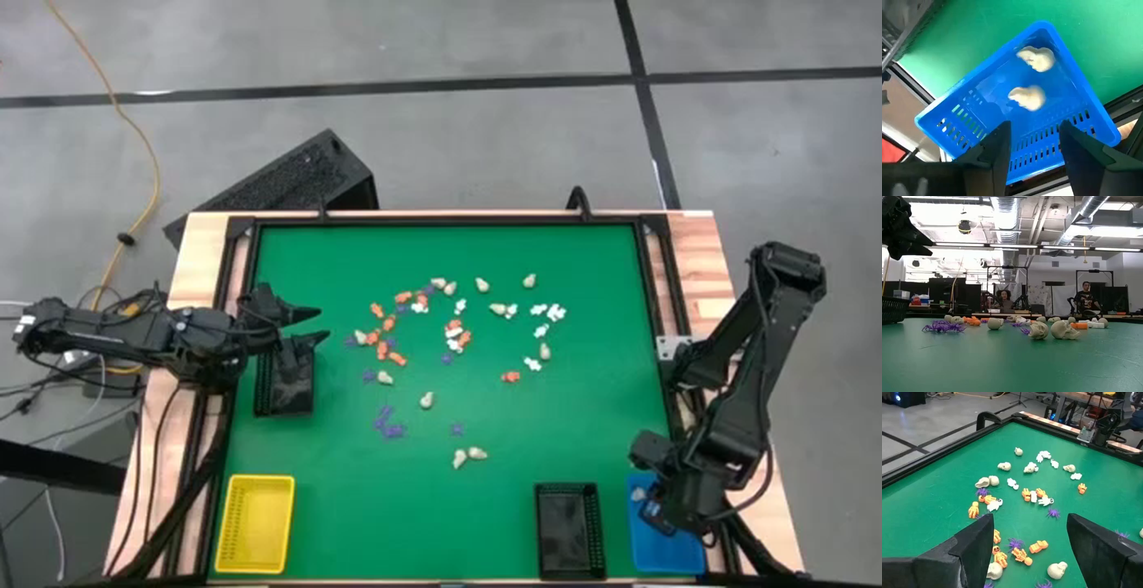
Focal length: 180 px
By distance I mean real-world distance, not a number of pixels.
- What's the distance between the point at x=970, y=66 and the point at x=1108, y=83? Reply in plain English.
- The point at x=970, y=66 and the point at x=1108, y=83 are 7.2 in apart.
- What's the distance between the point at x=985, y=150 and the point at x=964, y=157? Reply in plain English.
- The point at x=985, y=150 and the point at x=964, y=157 are 0.3 in apart.
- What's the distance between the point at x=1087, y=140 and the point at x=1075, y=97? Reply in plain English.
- The point at x=1087, y=140 and the point at x=1075, y=97 are 5.9 in apart.
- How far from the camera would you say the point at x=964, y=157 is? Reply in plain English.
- The depth of the point at x=964, y=157 is 2.5 in.
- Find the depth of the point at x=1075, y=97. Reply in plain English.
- From where the picture was taken, the point at x=1075, y=97 is about 8.6 in away.
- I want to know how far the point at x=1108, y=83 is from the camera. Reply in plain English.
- From the viewpoint of this photo, the point at x=1108, y=83 is 8.5 in away.
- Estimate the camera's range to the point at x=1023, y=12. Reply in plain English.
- The camera depth at the point at x=1023, y=12 is 7.9 in.
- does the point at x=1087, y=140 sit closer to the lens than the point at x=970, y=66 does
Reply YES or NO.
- YES.
